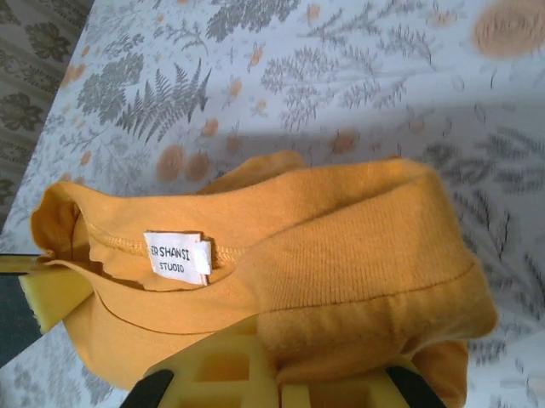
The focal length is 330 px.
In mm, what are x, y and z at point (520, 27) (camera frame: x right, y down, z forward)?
(143, -103, 192)

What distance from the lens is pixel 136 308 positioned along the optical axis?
5.80 inches

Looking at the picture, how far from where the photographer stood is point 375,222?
6.7 cm

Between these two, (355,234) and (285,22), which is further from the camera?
(285,22)

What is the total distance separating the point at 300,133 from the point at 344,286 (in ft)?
0.672

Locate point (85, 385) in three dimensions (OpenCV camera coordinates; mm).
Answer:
(-180, 172, 311)

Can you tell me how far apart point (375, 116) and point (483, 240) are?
0.338 feet

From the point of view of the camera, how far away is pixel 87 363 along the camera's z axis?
19.7cm

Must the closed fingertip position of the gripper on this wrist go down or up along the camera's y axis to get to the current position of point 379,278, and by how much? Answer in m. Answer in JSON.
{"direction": "up", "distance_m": 0.021}

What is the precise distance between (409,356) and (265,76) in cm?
27.3

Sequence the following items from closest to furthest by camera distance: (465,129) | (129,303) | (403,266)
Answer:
(403,266), (129,303), (465,129)

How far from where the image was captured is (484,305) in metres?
0.062

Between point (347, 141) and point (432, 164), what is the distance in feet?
0.195

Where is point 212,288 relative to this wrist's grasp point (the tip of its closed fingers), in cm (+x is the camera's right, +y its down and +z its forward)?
(-2.2, -0.7, 1.8)

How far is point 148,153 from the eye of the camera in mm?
358

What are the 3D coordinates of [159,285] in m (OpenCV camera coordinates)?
(-0.047, 0.033, 0.135)

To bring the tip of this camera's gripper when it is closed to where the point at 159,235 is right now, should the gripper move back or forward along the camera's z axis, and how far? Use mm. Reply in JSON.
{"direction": "forward", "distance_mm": 28}

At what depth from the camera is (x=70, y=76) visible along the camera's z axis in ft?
1.769

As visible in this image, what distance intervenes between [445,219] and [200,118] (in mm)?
297

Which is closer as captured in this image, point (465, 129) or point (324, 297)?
point (324, 297)

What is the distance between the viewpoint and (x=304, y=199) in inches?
3.09

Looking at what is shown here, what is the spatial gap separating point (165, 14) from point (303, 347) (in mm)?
474

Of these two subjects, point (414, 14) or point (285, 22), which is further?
point (285, 22)

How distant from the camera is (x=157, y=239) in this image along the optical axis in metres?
0.122

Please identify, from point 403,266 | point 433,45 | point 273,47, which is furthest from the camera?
point 273,47

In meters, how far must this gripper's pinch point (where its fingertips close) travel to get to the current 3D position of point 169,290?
0.058

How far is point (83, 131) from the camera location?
0.460 metres
